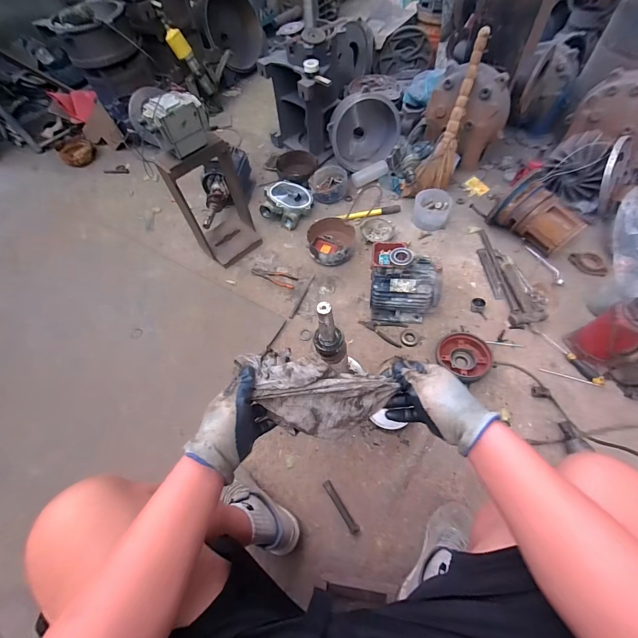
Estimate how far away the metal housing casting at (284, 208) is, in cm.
140.1
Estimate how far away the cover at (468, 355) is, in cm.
102.1
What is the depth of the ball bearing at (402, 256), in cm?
96.6
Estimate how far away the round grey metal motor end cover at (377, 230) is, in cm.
133.4
